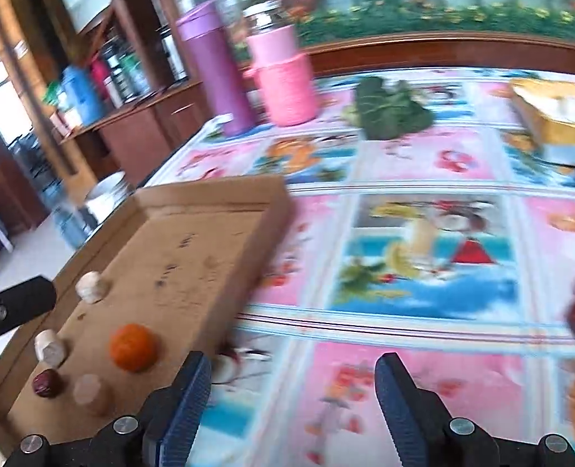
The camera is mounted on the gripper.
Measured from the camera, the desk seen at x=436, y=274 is 8 in away.
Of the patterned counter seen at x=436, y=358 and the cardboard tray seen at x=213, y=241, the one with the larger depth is the cardboard tray.
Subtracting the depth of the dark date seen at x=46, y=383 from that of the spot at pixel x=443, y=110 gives 8 in.
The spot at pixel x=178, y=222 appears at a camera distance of 14 in.
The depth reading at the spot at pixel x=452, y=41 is 38 in.
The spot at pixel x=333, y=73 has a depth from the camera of 48 in.
